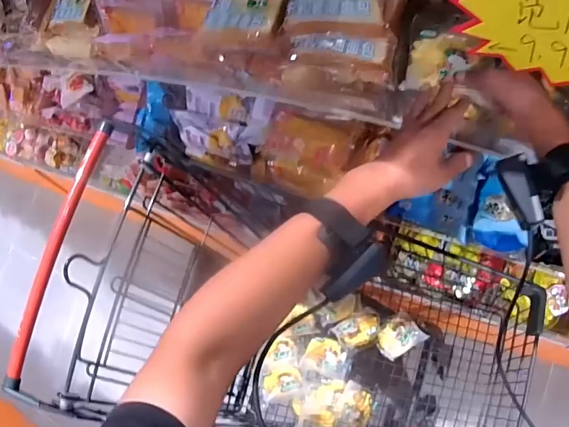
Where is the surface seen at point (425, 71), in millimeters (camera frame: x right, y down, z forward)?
(164, -170, 489)

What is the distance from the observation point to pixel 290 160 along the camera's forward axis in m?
0.788

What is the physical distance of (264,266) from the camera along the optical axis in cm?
35.7

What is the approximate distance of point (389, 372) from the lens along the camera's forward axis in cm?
148.6

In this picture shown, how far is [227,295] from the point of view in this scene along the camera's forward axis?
1.107 feet

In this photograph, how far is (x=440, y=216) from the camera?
0.684 metres

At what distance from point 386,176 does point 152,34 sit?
0.437 m

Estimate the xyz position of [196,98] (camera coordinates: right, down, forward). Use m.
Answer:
(-0.192, -0.248, 0.925)

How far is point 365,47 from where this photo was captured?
47.3 cm

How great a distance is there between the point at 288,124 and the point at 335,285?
1.438ft

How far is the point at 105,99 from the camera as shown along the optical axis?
1.053 m

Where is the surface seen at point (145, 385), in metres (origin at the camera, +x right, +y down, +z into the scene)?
(-0.097, 0.115, 0.277)

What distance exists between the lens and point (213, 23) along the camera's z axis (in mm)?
529

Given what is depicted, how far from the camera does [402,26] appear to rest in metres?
0.481
